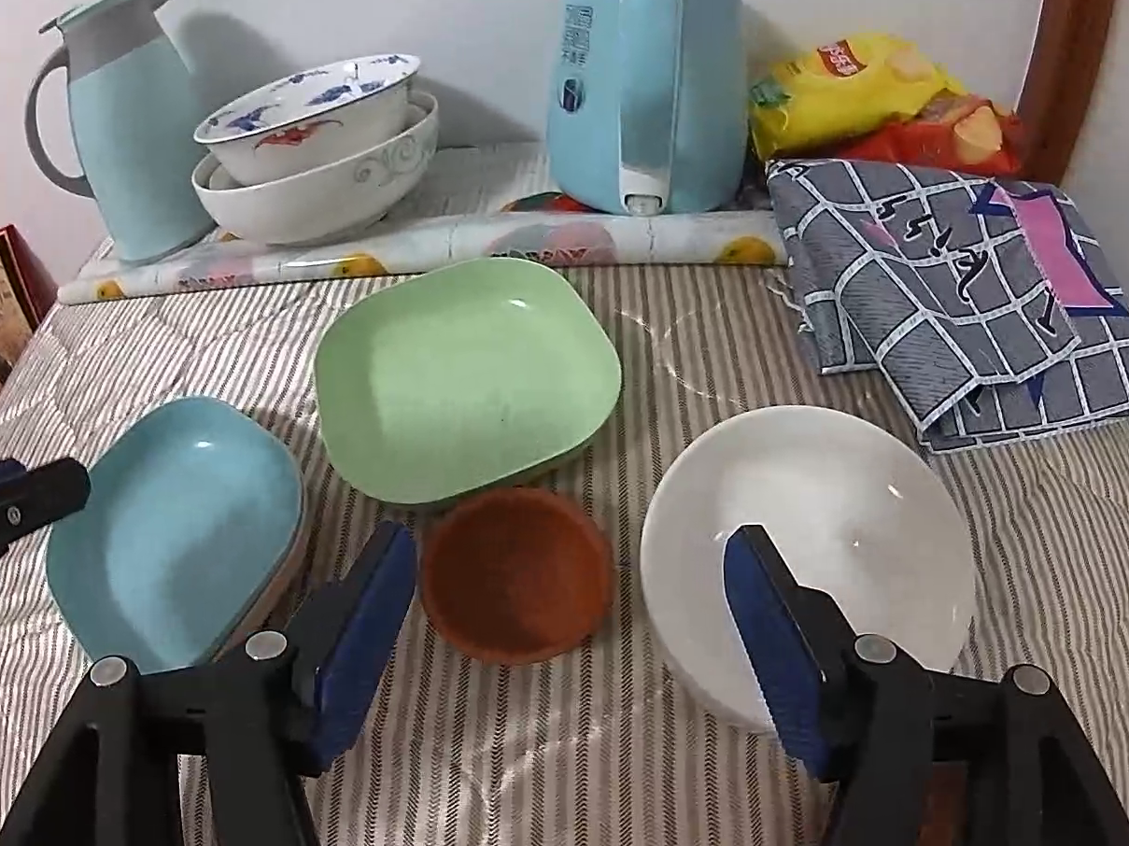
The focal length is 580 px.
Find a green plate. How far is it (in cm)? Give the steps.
Position in the image: (473, 374)
Edge pixels: (321, 420), (606, 336)
Size in the image = √((606 − 321)² + (420 − 336)²) = 297 px
Physical size ≈ 14.5 cm
Distance from the camera = focal length × physical size ÷ size in the image = 580 × 14.5 ÷ 297 = 28.3 cm
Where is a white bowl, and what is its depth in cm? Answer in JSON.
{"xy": [338, 197], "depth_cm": 32.6}
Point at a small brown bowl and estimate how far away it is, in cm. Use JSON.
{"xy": [515, 572], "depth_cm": 22.0}
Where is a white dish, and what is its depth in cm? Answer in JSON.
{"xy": [857, 517], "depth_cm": 20.1}
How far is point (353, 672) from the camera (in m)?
0.077
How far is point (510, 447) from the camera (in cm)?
27.1
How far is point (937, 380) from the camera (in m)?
0.221
